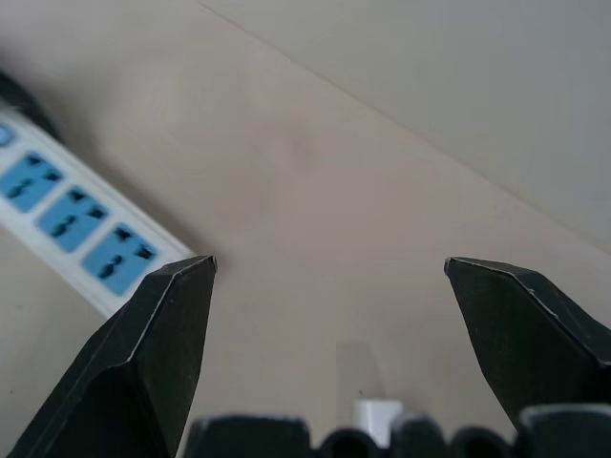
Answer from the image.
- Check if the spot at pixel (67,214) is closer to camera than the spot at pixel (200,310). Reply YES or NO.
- NO.
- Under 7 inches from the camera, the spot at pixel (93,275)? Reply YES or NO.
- NO.
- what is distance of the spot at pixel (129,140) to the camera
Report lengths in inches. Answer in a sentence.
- The spot at pixel (129,140) sits 11 inches from the camera.
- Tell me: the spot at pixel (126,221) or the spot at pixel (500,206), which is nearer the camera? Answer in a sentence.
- In this photo, of the spot at pixel (126,221) and the spot at pixel (500,206), the one closer to the camera is the spot at pixel (126,221).
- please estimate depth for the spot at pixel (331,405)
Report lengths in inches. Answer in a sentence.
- Measured from the camera, the spot at pixel (331,405) is 9 inches away.
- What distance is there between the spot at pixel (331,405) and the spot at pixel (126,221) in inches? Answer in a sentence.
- A string stretched from the spot at pixel (331,405) to the spot at pixel (126,221) would measure 7 inches.
